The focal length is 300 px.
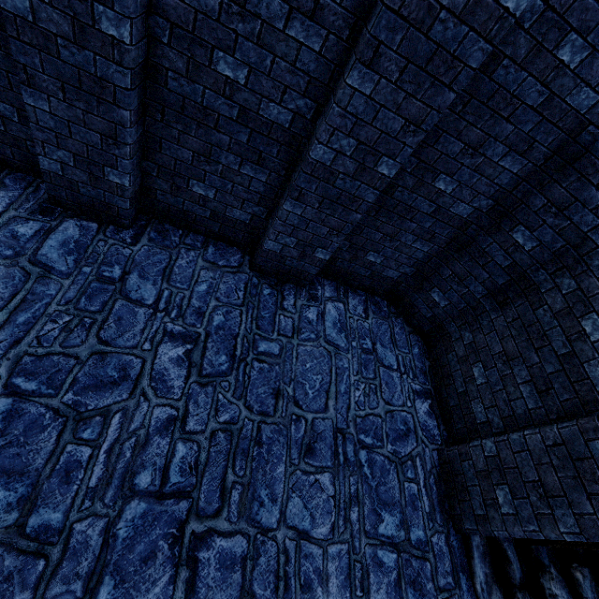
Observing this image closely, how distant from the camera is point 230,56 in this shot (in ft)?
9.49

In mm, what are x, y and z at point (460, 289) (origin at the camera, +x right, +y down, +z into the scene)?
(2606, -160, 4863)

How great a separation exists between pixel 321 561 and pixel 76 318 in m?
3.67

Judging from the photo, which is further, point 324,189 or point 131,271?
point 131,271

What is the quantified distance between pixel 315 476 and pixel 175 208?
13.2ft

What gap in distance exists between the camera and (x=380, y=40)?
2.46 m

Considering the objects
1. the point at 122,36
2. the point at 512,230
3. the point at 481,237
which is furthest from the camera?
the point at 481,237

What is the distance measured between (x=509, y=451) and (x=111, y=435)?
4371mm

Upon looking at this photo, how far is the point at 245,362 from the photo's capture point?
3.89m

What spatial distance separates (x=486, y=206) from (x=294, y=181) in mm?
2677

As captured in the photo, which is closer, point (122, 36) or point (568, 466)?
point (122, 36)

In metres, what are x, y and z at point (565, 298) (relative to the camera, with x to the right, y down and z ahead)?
(3.32, -0.02, 3.73)

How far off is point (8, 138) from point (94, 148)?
1.34 meters

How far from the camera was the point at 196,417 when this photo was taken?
329 cm

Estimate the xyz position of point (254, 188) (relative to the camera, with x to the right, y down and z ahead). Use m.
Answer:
(-0.61, -1.49, 4.02)

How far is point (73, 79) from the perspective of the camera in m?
2.76

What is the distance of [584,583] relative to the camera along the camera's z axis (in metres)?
3.48

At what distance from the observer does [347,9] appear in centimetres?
260

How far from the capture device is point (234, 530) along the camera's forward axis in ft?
9.54

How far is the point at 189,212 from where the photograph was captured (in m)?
4.39

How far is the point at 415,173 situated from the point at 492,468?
3758 mm

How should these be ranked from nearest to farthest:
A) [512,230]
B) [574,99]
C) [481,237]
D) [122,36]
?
[122,36], [574,99], [512,230], [481,237]

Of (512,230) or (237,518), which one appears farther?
(512,230)
